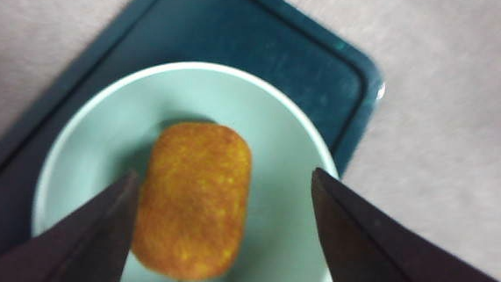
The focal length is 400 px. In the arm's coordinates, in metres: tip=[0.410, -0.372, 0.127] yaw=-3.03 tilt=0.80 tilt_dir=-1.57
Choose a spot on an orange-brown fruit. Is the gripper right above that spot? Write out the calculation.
Orange-brown fruit: pixel (192, 199)
Where the gripper would land: (216, 206)
Offset right in the image ≈ -0.011 m
Offset up in the image ≈ 0.002 m
Image right, in the arm's axes = (cos(yaw), sin(yaw)) = (cos(-3.03), sin(-3.03)) = (-0.994, -0.111)
Image up, in the arm's axes = (-sin(yaw), cos(yaw)) = (0.111, -0.994)
Move = offset right * image right + offset up * image up = -0.011 * (-0.994, -0.111) + 0.002 * (0.111, -0.994) = (0.011, -0.001) m
Target = tip + move = (0.410, -0.372) + (0.011, -0.001) = (0.421, -0.373) m
Length of the move = sqrt(0.011^2 + (-0.001)^2) = 0.011 m
Lined up (within 0.02 m)? 0.011 < 0.02, so yes
